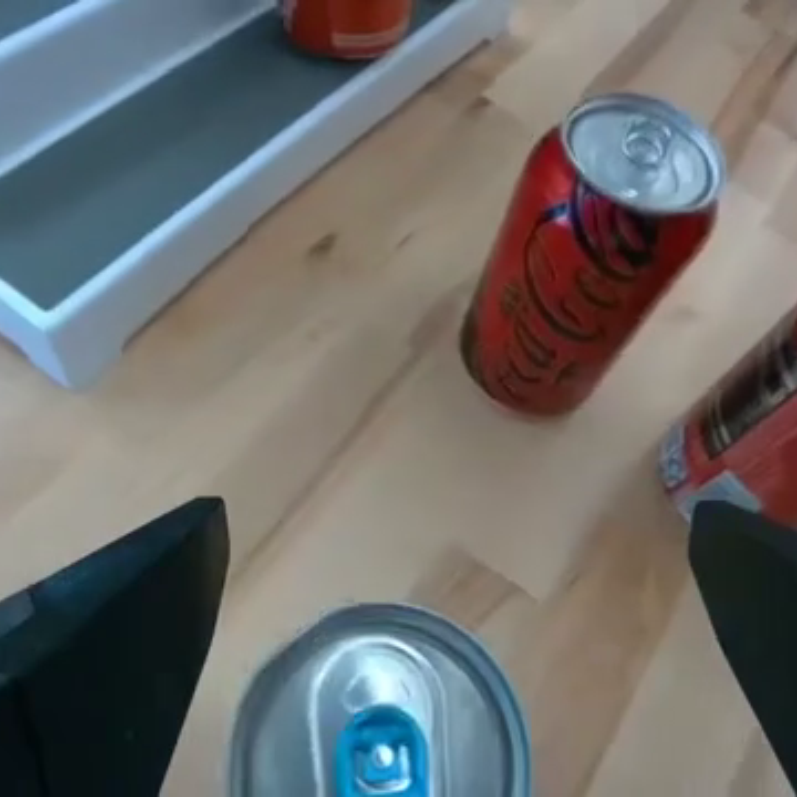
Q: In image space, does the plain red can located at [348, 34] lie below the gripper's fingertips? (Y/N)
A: N
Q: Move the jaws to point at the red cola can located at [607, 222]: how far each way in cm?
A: 5.3 centimetres right, 3.4 centimetres up
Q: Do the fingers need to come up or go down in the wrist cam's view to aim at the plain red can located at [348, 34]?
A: Up
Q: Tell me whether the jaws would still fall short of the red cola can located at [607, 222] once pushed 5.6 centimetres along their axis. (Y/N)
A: Y
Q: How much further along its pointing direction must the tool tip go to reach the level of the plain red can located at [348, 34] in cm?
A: About 27.5 centimetres
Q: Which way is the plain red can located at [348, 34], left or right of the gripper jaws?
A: Left
